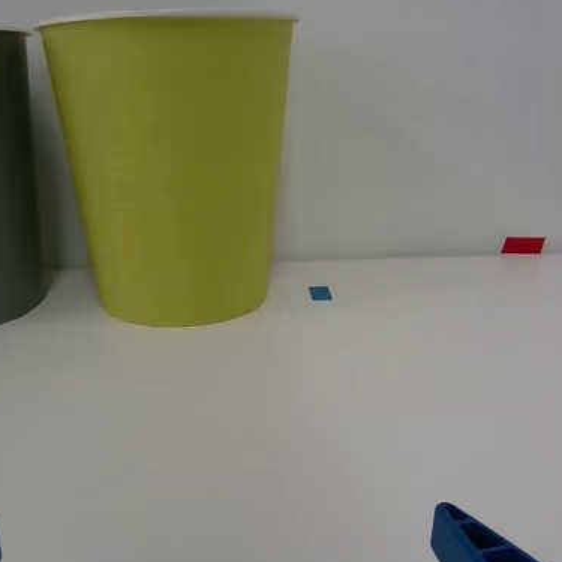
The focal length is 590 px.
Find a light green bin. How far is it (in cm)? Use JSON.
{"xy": [174, 159], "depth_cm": 43.3}
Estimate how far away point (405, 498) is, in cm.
29.5
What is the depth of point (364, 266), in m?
0.638
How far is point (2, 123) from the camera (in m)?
0.458
